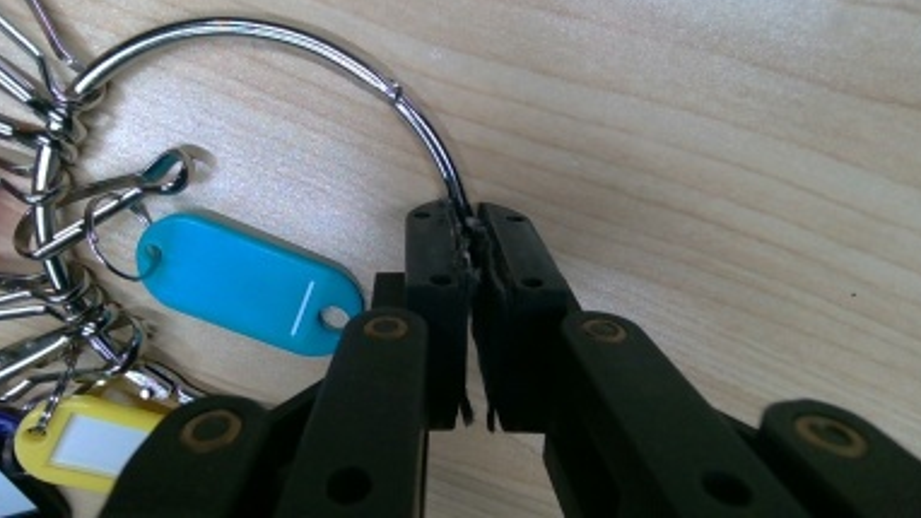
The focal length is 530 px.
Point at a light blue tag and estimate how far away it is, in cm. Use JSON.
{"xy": [235, 278], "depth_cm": 10.9}
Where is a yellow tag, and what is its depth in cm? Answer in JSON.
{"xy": [75, 456], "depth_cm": 11.8}
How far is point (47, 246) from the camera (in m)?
0.105
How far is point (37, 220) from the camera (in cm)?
10.4
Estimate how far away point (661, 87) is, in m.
0.098
